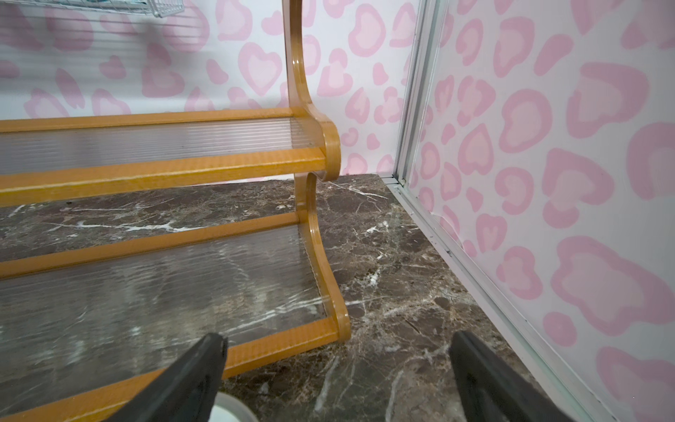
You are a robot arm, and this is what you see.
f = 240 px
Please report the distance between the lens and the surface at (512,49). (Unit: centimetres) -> Looks like 30.6 centimetres.
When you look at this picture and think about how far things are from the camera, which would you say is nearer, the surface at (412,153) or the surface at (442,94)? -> The surface at (442,94) is nearer.
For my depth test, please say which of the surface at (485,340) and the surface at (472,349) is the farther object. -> Probably the surface at (485,340).
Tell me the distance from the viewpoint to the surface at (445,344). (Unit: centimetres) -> The surface at (445,344) sits about 22.8 centimetres away.
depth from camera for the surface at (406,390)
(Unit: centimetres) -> It's roughly 19.6 centimetres from the lens.
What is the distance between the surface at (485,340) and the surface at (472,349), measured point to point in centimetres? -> Just about 19.7 centimetres.
